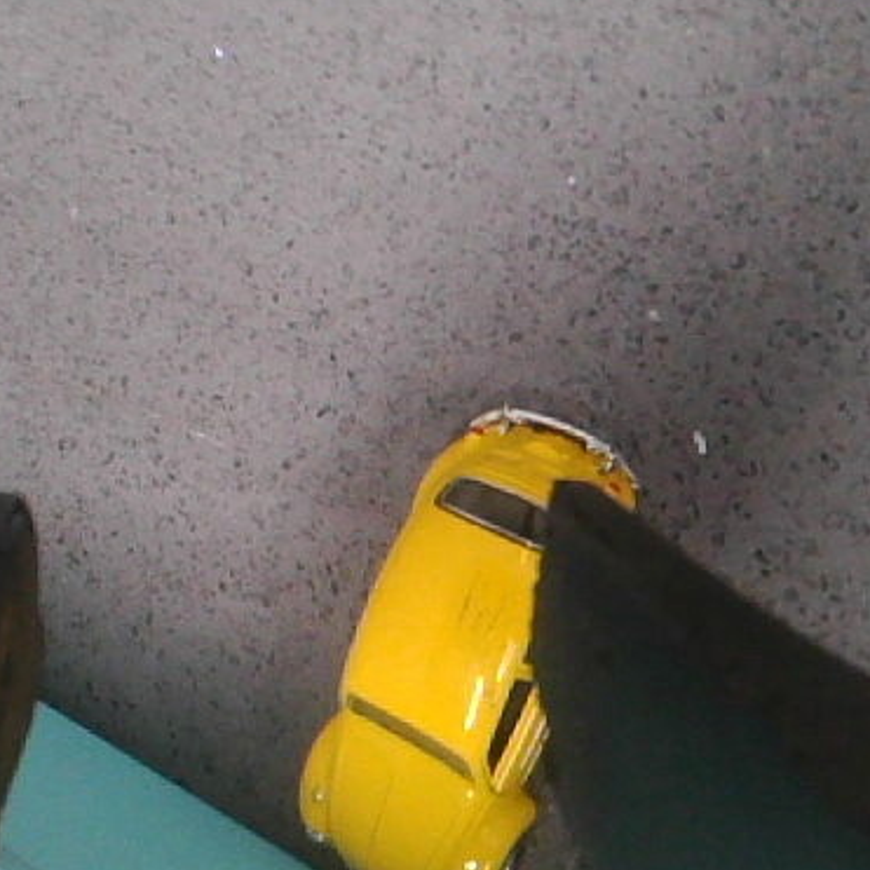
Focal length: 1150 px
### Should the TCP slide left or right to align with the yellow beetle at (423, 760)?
Right

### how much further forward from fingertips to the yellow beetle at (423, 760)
Around 3.5 in

